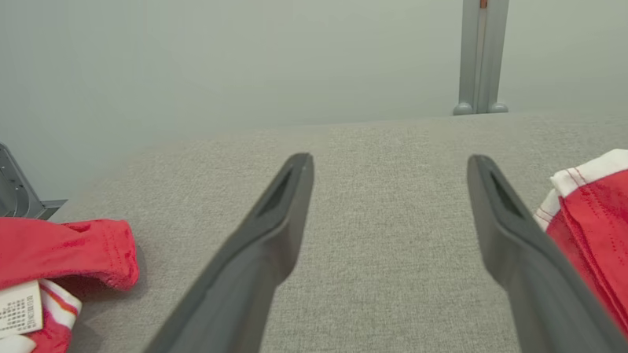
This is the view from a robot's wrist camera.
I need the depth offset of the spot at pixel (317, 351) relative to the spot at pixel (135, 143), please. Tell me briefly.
Roughly -64.2 cm.

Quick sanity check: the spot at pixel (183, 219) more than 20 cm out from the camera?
yes

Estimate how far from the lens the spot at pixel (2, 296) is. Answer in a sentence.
The camera is 25.4 cm from the spot at pixel (2, 296).

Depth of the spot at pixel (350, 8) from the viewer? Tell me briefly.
Maybe 66.0 cm.

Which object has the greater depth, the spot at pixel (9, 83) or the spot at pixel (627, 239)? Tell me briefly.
Farther: the spot at pixel (9, 83)

